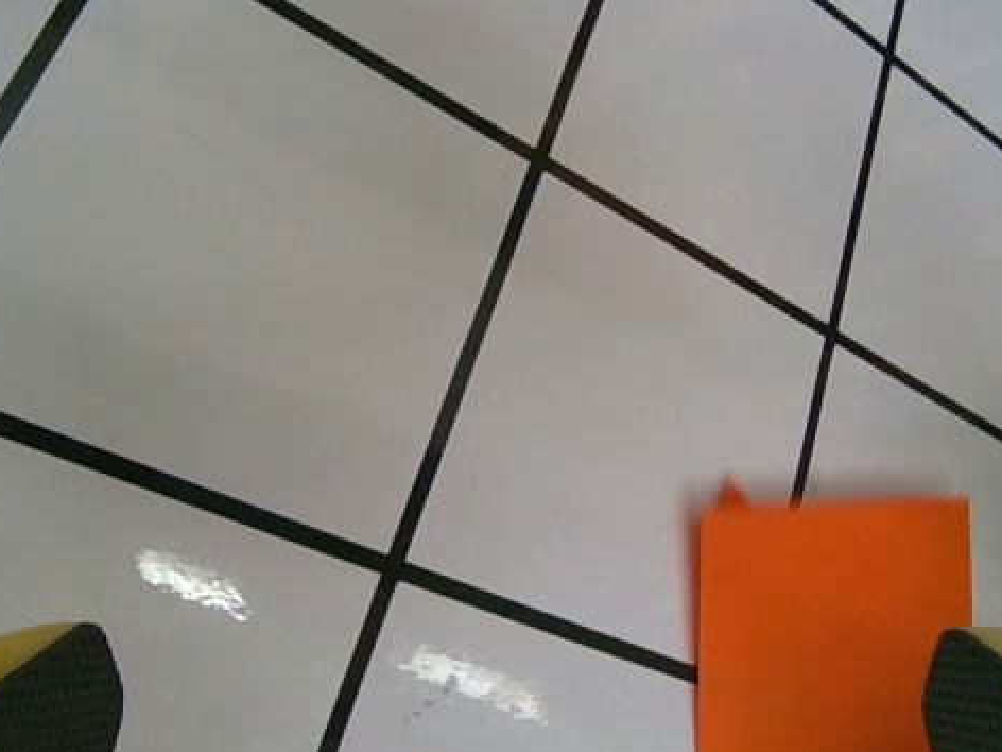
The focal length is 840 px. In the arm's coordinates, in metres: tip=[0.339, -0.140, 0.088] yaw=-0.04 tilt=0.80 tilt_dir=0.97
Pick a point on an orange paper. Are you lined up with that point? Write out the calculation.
Orange paper: at (826, 600)
Spot straight below the gripper: (322, 603)
Offset right in the picture ≈ 0.132 m
Offset up in the picture ≈ -0.005 m
Picture right, in the arm's axes = (cos(yaw), sin(yaw)) = (cos(-0.04), sin(-0.04)) = (0.999, -0.040)
Picture up, in the arm's axes = (-sin(yaw), cos(yaw)) = (0.040, 0.999)
Move = offset right × picture right + offset up × picture up = 0.132 × (0.999, -0.040) + (-0.005) × (0.040, 0.999) = (0.132, -0.010) m
Target = tip + move = (0.339, -0.140) + (0.132, -0.010) = (0.471, -0.150) m
Distance to move = √(0.132² + (-0.010)²) = 0.132 m
Lined up (within 0.02 m)? 0.132 ≥ 0.02, so no
